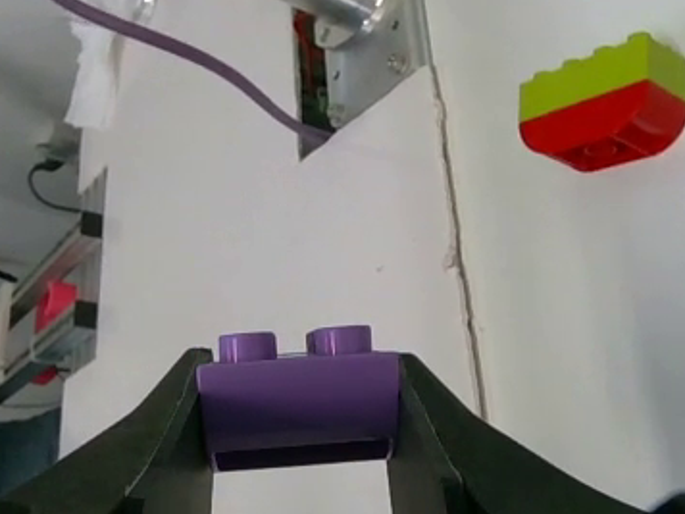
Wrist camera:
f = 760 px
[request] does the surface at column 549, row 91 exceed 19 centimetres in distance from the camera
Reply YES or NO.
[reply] YES
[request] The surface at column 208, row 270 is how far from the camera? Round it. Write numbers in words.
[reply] sixty-two centimetres
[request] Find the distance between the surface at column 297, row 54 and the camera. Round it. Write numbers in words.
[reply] fifty-seven centimetres
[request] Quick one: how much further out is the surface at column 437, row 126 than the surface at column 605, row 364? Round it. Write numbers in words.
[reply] eleven centimetres
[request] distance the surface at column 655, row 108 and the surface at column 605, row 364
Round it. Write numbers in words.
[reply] eleven centimetres
